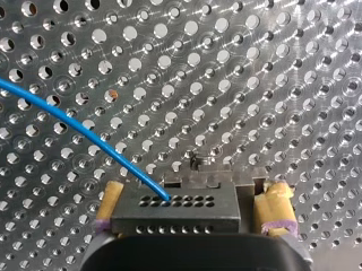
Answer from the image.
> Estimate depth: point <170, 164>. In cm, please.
26.3 cm
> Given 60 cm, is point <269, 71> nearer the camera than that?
yes
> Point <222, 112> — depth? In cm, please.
25.1 cm
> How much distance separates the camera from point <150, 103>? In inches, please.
9.6 in
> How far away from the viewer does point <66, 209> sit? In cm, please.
27.6 cm
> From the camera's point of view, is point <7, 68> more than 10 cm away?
yes
